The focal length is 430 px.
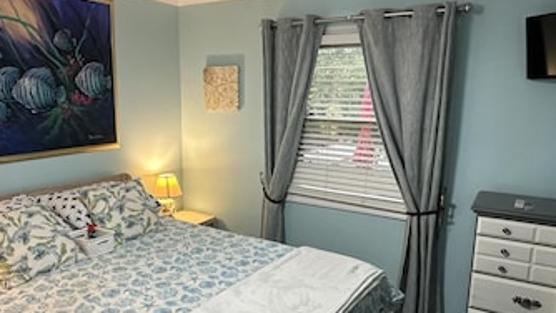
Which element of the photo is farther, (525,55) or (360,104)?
(360,104)

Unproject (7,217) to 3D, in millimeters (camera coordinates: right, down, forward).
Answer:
(-1485, 335, 2245)

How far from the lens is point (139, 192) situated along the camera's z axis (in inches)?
119

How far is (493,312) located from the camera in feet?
7.57

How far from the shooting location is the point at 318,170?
3.33m

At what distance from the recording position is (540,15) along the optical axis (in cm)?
238

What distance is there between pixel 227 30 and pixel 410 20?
4.90 ft

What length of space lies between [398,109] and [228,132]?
4.83 feet

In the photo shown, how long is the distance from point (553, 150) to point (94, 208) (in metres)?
2.80

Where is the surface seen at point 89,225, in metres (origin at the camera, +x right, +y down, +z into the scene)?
(-1.18, 0.43, 2.57)

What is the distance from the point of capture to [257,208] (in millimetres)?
3642

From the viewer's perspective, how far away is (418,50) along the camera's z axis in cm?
274

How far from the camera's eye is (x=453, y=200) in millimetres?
2831

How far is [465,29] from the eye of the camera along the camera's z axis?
2.69m

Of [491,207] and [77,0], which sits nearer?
[491,207]

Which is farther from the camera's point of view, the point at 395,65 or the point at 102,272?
the point at 395,65

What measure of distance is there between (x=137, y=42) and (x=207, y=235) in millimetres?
1700

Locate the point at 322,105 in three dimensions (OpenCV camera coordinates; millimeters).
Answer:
(325, -377, 3255)

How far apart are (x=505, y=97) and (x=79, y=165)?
287 cm

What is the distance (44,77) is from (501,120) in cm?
290

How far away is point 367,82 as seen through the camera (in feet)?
10.0
